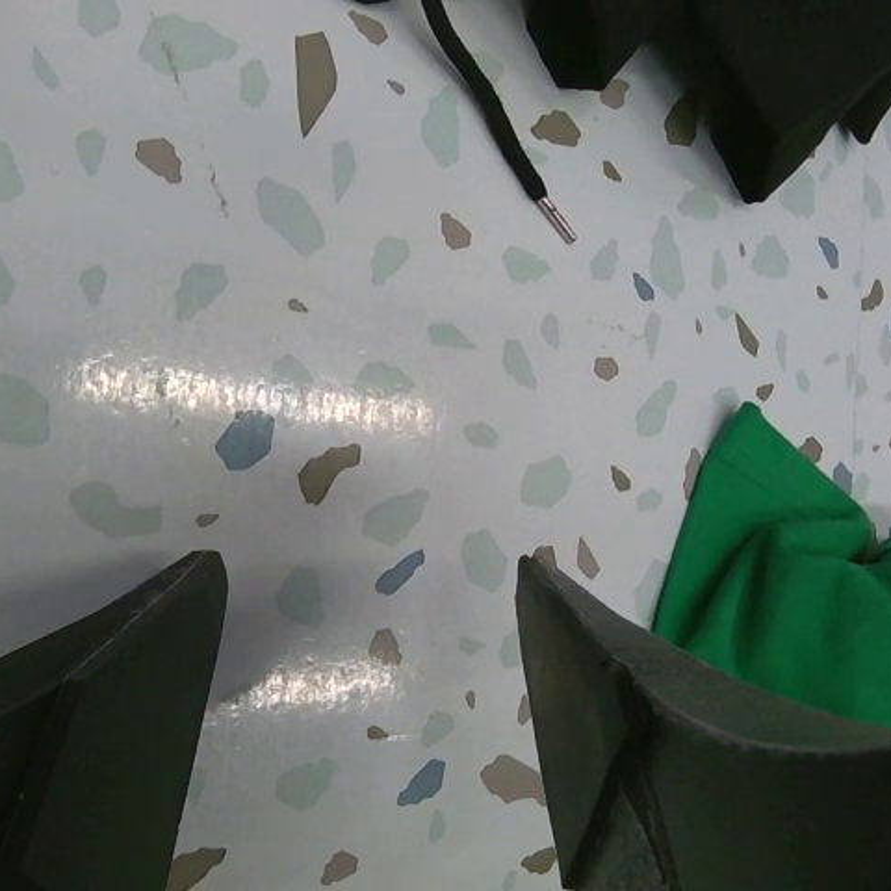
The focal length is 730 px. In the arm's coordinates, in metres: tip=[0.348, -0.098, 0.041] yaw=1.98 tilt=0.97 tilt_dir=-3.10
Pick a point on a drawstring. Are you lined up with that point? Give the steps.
Drawstring: at (481, 88)
Going straight down, the gripper lands at: (309, 555)
Offset right in the image: about 0.046 m
Offset up in the image: about 0.126 m
Image right, in the arm's axes = (cos(yaw), sin(yaw)) = (cos(1.98), sin(1.98)) = (-0.398, 0.917)
Image up, in the arm's axes = (-sin(yaw), cos(yaw)) = (-0.917, -0.398)
Move = offset right * image right + offset up * image up = 0.046 * (-0.398, 0.917) + 0.126 * (-0.917, -0.398) = (-0.134, -0.008) m
New position = tip + move = (0.348, -0.098) + (-0.134, -0.008) = (0.214, -0.106) m
Distance to move = sqrt((-0.134)^2 + (-0.008)^2) = 0.134 m
Lined up (within 0.02 m)? 0.134 >= 0.02, so no
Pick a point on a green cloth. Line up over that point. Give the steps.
Green cloth: at (782, 594)
Going straight down, the gripper lands at: (309, 555)
Offset right in the image: about 0.155 m
Offset up in the image: about -0.018 m
Image right, in the arm's axes = (cos(yaw), sin(yaw)) = (cos(1.98), sin(1.98)) = (-0.398, 0.917)
Image up, in the arm's axes = (-sin(yaw), cos(yaw)) = (-0.917, -0.398)
Move = offset right * image right + offset up * image up = 0.155 * (-0.398, 0.917) + (-0.018) * (-0.917, -0.398) = (-0.045, 0.149) m
New position = tip + move = (0.348, -0.098) + (-0.045, 0.149) = (0.303, 0.051) m
Distance to move = sqrt((-0.045)^2 + 0.149^2) = 0.156 m
Already lined up (within 0.02 m)? 0.156 >= 0.02, so no
